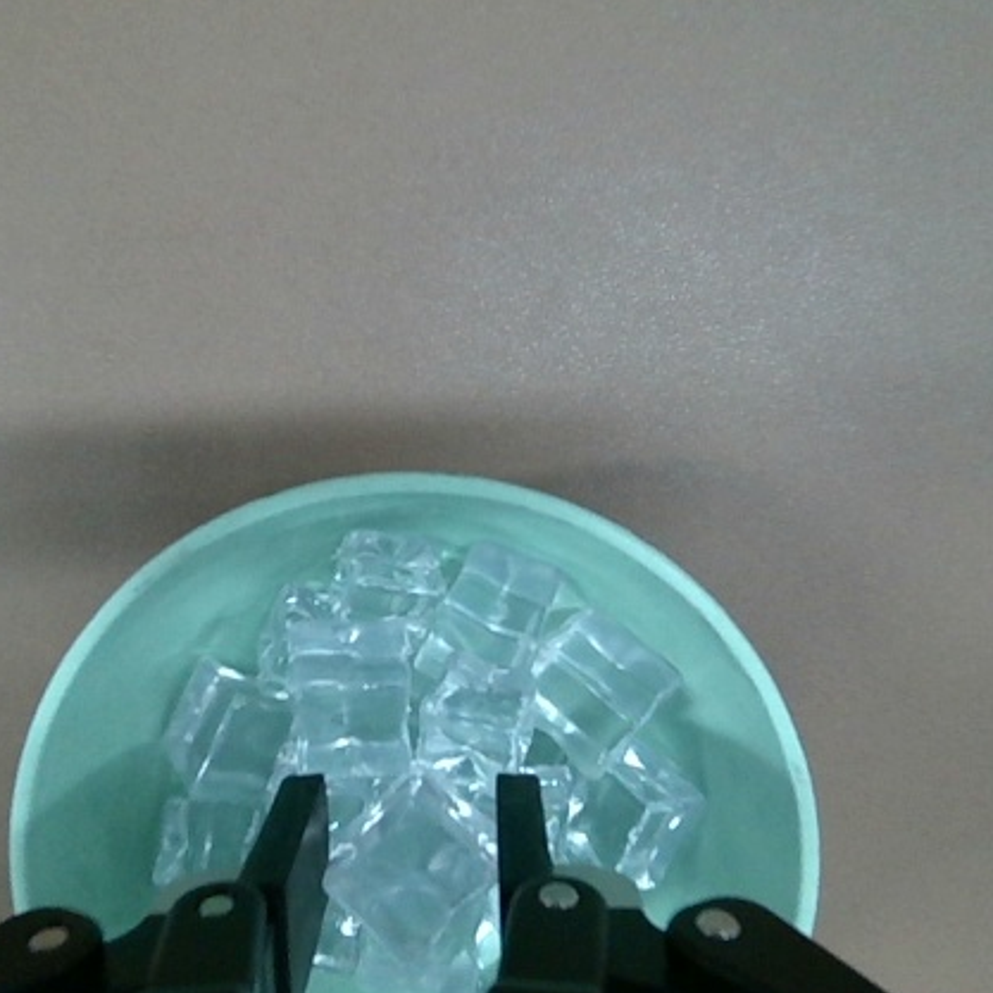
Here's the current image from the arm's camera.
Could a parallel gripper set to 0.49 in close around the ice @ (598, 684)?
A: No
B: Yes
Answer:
A
